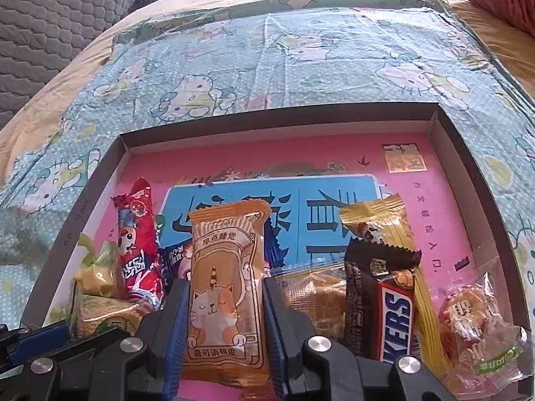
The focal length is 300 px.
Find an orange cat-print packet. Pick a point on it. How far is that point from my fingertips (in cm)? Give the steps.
Where the fingertips would meet: at (228, 293), depth: about 12.9 cm
Orange cat-print packet: at (225, 338), depth: about 9.9 cm
Ahead = object depth - fingertip depth = 9.9 - 12.9 = -3.0 cm
Right of the fingertips: about -0.1 cm
Down from the fingertips: about 0.9 cm
Straight-line distance = sqrt(ahead^2 + right^2 + down^2) = sqrt((-3.0)^2 + (-0.1)^2 + 0.9^2) = 3.1 cm
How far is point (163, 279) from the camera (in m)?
0.18
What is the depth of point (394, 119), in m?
0.22
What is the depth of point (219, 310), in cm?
10.5
